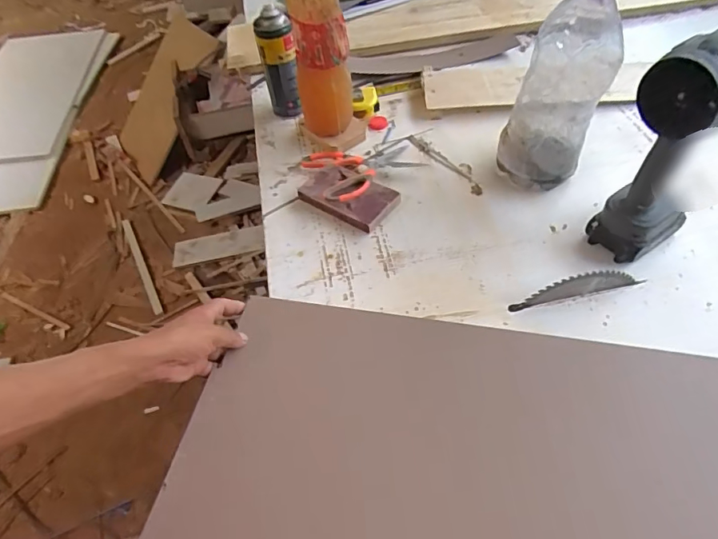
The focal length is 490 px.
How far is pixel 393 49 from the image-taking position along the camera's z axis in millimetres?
998

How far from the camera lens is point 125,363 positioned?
45.0 cm

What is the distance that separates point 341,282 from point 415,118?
372 millimetres

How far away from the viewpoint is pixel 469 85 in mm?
867

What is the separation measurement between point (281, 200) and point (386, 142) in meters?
0.210

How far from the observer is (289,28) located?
0.776 metres

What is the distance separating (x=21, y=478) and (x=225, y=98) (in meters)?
1.241

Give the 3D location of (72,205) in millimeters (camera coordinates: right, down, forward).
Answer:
(-1168, -260, 1992)

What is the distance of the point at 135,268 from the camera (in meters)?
1.713

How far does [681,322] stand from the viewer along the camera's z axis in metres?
0.567

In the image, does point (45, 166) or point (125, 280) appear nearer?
point (125, 280)

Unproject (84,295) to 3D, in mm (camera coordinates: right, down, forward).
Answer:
(-939, 90, 1662)

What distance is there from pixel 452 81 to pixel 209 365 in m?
0.657

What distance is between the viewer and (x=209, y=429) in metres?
0.502

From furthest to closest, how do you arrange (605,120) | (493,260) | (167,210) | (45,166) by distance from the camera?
(45,166) > (167,210) > (605,120) > (493,260)

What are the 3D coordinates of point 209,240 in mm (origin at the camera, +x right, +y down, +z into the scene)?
(-544, -104, 1768)

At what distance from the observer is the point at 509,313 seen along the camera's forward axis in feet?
1.960

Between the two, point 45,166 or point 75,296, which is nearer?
point 75,296

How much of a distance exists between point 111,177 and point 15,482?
1234mm

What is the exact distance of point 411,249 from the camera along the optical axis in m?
0.668

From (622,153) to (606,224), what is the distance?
211 millimetres

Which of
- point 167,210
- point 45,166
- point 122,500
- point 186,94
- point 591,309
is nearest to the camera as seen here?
point 591,309

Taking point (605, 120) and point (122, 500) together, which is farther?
point (122, 500)
